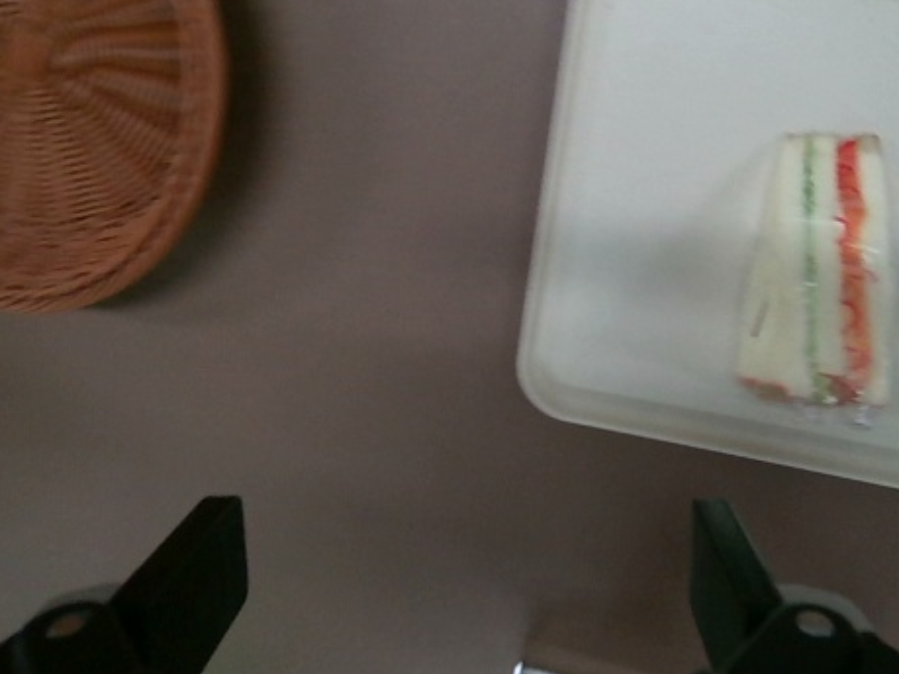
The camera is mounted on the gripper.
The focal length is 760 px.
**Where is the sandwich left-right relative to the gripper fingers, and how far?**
Should be 170 millimeters right.

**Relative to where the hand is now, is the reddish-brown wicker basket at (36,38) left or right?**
Left, I think.

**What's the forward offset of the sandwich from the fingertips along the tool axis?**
I'd say 249 millimeters.

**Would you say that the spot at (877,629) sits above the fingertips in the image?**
No.

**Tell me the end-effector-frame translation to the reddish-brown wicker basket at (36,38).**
Move the gripper 276 millimeters left, 135 millimeters up and 307 millimeters forward.

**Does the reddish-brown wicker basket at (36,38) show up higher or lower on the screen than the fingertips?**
In the 2D image, the reddish-brown wicker basket at (36,38) appears higher than the fingertips.

